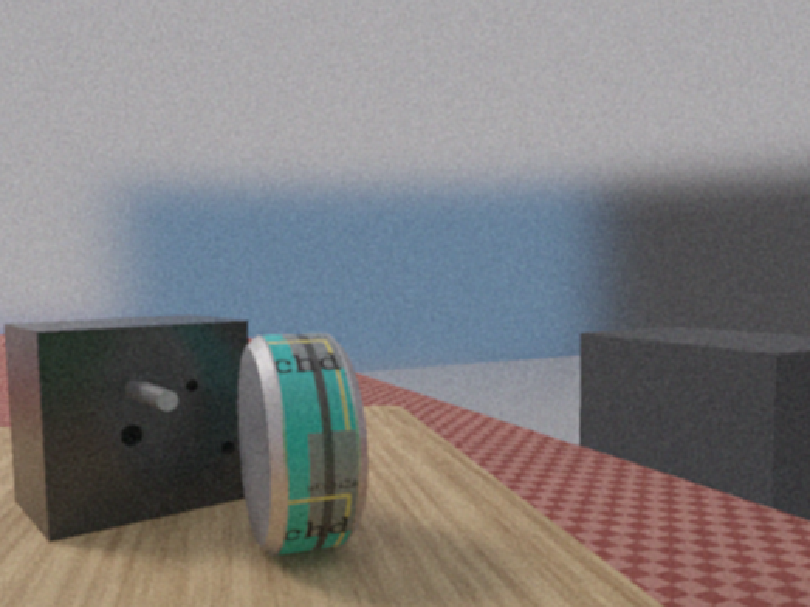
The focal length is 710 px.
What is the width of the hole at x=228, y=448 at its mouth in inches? 0.3
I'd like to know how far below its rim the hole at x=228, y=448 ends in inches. 0.3
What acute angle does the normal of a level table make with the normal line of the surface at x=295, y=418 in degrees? 68
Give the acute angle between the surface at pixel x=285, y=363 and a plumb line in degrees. 55
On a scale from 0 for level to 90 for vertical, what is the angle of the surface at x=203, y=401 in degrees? 90
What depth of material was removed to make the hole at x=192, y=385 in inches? 0.3
